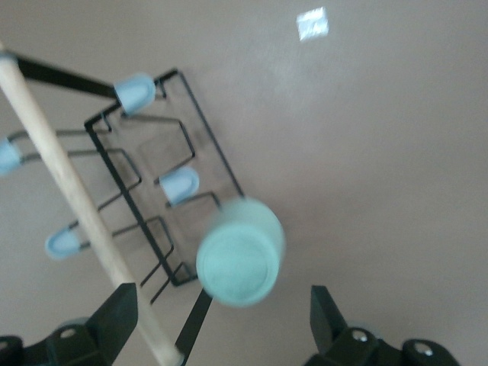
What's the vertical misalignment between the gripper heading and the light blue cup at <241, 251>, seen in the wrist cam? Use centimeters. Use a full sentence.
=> In the wrist view, the vertical jog that puts the tool tip in line with the light blue cup at <241, 251> is 0.3 cm up.
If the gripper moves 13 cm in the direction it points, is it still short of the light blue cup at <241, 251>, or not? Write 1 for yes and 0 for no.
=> 0
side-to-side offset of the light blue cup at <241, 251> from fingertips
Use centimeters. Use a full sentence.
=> The sideways correction needed to align the end effector with the light blue cup at <241, 251> is 0.8 cm to the right.
